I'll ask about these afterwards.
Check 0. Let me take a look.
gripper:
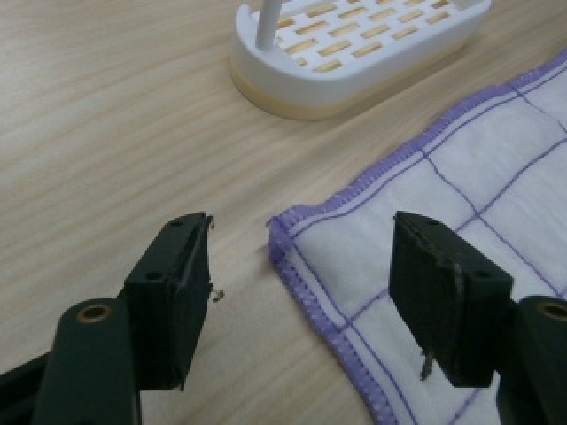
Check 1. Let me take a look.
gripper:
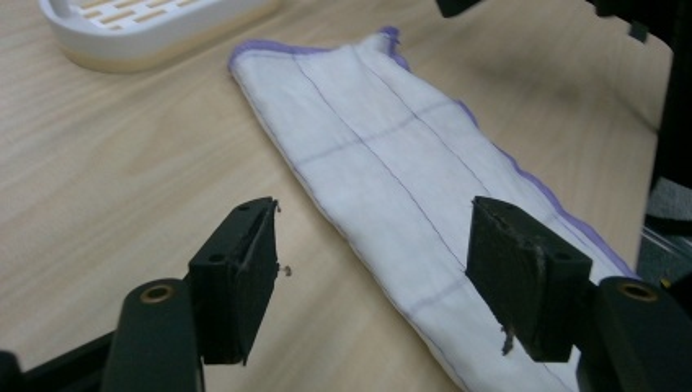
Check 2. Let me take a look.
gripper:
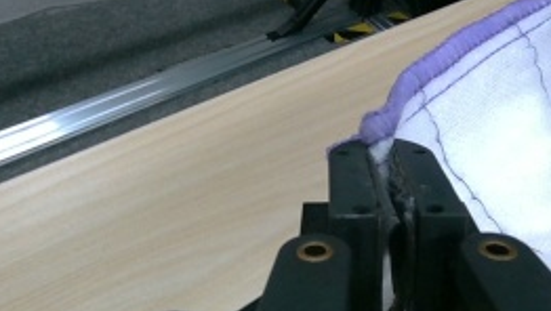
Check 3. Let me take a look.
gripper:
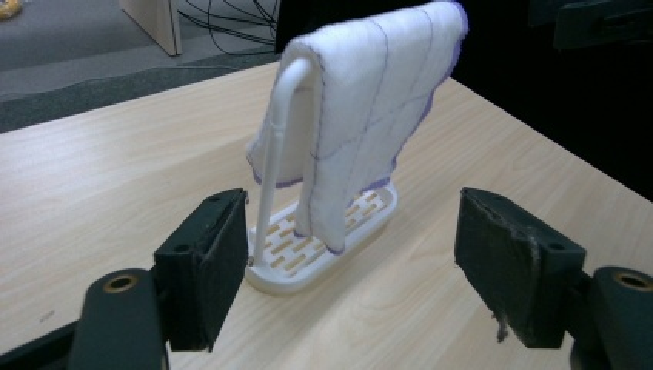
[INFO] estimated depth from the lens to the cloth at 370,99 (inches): 6.8
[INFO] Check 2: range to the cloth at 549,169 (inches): 5.0
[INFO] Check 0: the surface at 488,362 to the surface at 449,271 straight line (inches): 0.7
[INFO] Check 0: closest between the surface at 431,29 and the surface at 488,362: surface at 488,362
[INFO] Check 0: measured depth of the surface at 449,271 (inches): 3.0
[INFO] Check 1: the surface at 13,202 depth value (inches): 6.0
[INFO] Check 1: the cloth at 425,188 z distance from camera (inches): 8.0
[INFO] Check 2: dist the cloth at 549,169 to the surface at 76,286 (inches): 9.4
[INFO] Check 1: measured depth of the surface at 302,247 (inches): 6.7
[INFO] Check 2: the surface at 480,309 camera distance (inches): 2.3
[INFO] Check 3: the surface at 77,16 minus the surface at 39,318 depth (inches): 55.2
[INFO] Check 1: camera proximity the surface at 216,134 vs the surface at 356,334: surface at 356,334
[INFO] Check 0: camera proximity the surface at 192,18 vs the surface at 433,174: surface at 433,174
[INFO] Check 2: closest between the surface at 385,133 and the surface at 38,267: surface at 385,133
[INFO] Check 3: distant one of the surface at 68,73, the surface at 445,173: surface at 68,73
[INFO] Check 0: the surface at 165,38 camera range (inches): 7.7
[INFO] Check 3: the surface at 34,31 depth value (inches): 57.7
